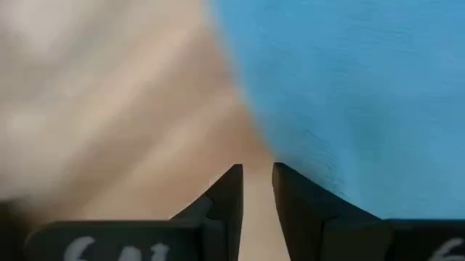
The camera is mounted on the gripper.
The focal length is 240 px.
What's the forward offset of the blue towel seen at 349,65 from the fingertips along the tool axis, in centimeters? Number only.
1.3
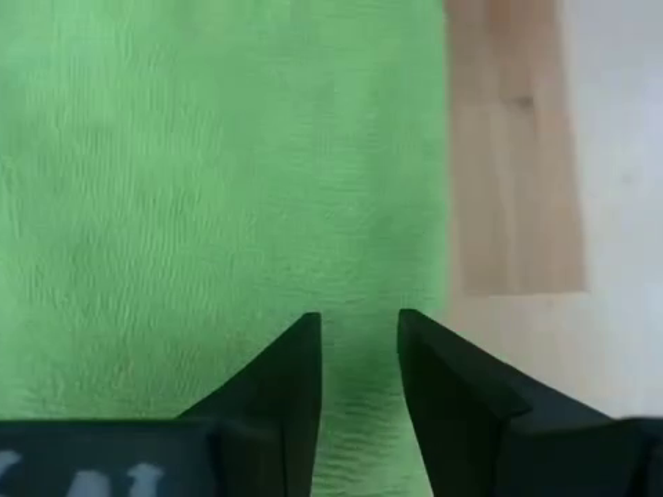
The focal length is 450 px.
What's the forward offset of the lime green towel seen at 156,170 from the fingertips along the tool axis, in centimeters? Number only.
4.2
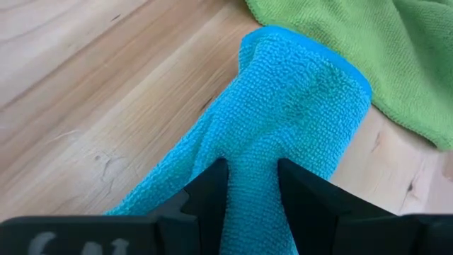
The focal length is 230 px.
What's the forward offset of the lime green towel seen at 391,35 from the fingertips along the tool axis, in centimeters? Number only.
6.3
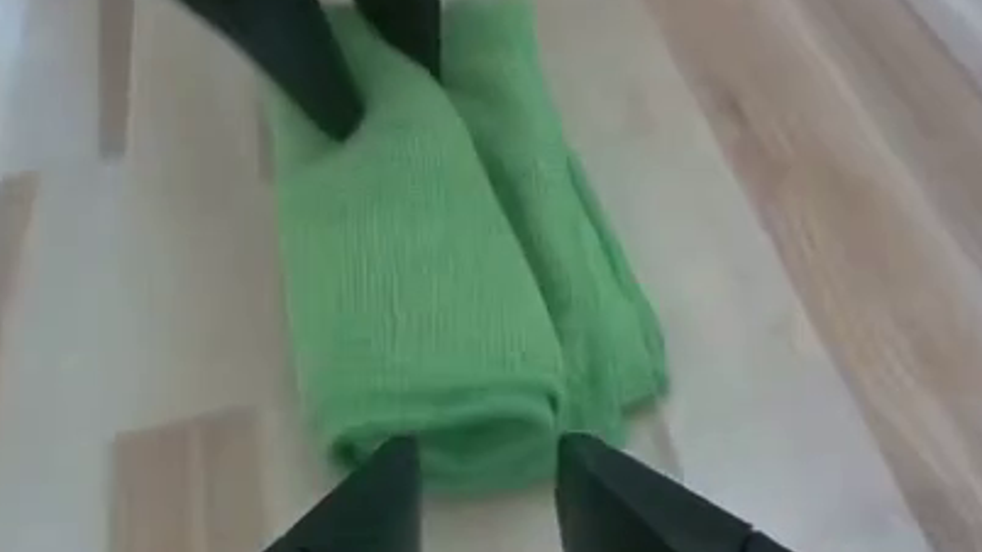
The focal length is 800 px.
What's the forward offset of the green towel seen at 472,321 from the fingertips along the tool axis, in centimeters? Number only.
6.5
